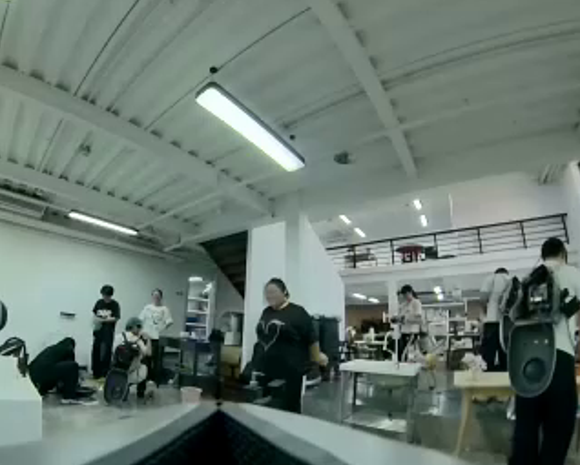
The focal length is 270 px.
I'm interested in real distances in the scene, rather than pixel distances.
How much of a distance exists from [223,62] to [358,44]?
0.87 m

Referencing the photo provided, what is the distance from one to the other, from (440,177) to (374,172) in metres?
0.68

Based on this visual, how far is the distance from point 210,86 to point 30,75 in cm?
142.5

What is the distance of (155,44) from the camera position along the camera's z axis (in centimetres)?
148.7

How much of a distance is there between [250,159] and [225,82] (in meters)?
1.00

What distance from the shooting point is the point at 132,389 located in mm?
2524

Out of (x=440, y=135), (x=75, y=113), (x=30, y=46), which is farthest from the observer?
(x=440, y=135)

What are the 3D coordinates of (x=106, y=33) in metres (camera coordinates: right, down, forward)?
(-1.053, -1.315, 1.315)

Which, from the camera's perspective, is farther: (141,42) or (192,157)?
(192,157)

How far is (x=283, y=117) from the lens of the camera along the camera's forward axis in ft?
7.49

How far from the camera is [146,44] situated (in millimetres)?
1471

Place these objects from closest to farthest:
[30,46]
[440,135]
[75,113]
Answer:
[30,46] < [75,113] < [440,135]

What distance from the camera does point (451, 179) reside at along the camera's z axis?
8.834ft

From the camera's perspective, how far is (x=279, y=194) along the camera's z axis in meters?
3.54

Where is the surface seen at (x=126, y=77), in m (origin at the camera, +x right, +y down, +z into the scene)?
(-1.110, -1.180, 1.665)

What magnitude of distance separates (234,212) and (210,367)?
2.15m

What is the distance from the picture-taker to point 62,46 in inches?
50.25

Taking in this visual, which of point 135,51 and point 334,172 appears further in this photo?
point 334,172

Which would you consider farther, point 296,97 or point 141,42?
point 296,97

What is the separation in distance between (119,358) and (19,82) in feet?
9.29

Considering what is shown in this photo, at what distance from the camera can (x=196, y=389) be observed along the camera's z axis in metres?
2.72

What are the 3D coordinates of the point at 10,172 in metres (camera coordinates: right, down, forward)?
(-3.125, -0.839, 2.138)

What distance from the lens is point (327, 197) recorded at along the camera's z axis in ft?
10.84
